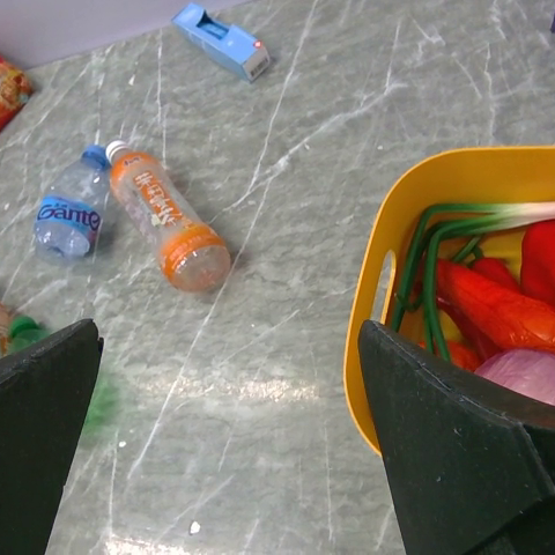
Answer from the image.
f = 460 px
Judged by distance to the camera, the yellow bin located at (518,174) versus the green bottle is closer.
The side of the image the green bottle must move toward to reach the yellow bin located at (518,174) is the right.
